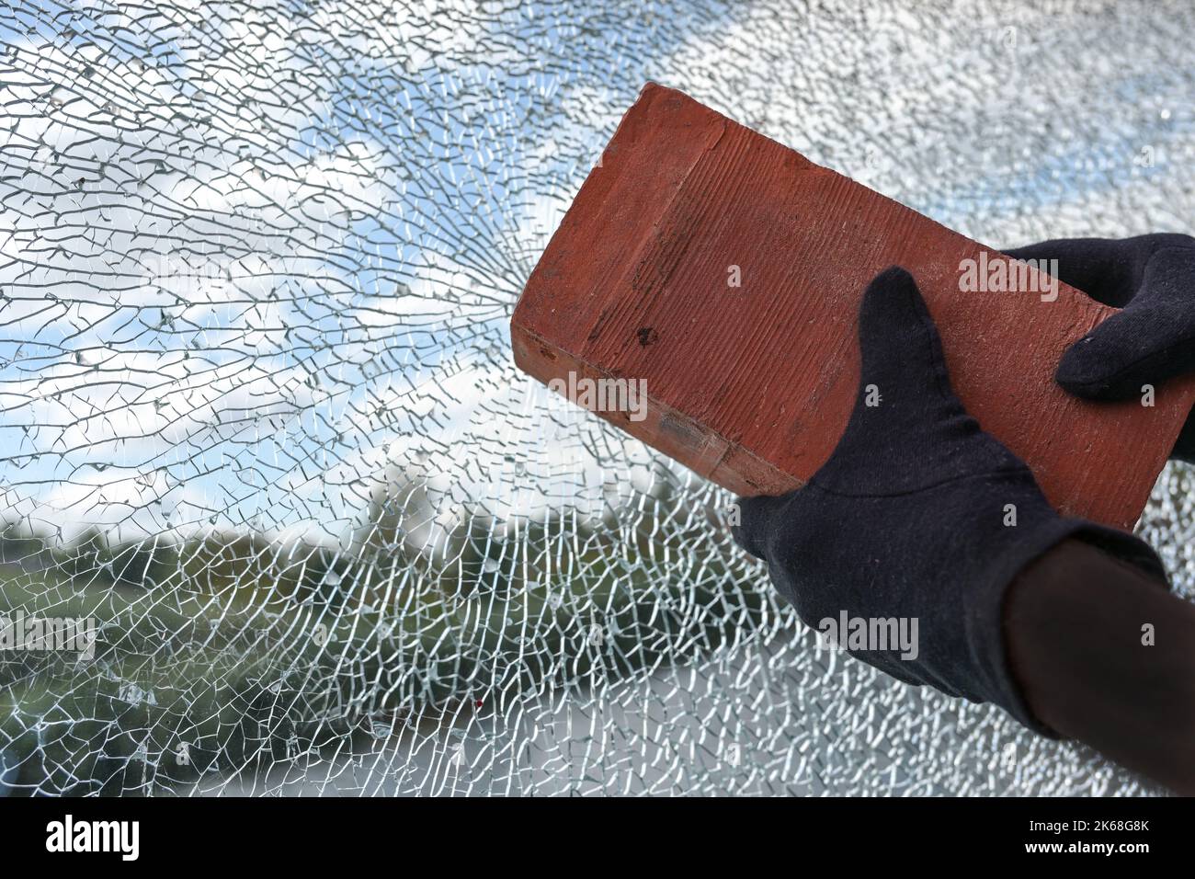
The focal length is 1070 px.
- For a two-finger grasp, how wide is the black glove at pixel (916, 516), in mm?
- 108 mm
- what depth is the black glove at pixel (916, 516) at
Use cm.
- 38.1 cm
